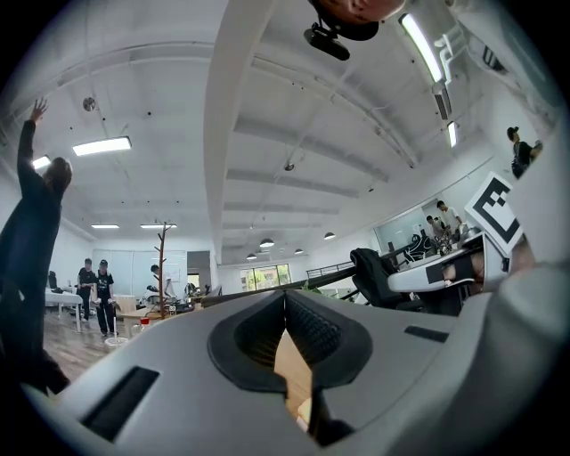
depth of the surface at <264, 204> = 199 in
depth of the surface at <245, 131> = 84 in
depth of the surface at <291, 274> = 260 in
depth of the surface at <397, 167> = 163 in
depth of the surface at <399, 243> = 215 in
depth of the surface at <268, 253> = 269 in
